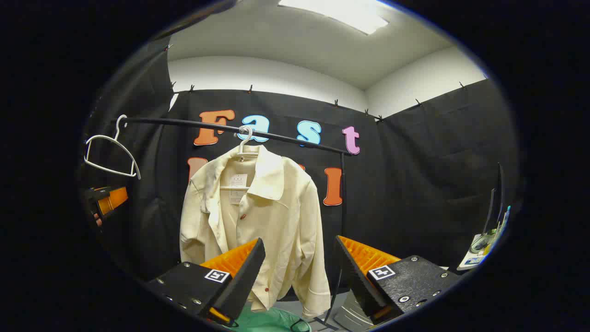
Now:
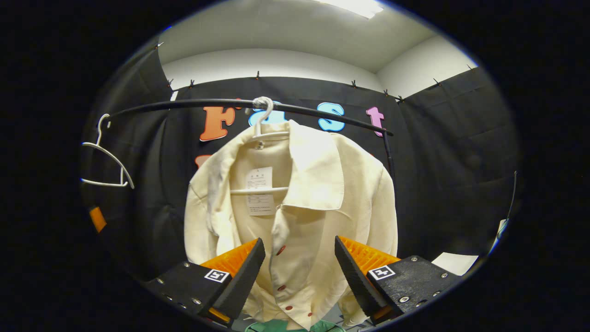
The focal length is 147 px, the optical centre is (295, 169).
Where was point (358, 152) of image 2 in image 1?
[297, 170]
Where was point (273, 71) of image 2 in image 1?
[265, 85]
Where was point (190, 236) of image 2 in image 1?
[186, 215]
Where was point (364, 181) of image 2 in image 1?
[296, 186]
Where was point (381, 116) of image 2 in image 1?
[357, 135]
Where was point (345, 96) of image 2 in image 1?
[325, 115]
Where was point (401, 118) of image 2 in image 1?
[377, 137]
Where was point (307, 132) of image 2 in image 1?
[268, 155]
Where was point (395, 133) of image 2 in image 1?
[367, 150]
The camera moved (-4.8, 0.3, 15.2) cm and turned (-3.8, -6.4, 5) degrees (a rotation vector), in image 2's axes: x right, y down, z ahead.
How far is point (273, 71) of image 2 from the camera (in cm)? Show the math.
Match in image 1: (265, 85)
Lens distortion: too large to triangulate
Estimated depth ≈ 133.9 cm
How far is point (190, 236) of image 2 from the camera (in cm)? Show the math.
Match in image 1: (186, 215)
Lens distortion: too large to triangulate
Estimated depth ≈ 22.2 cm
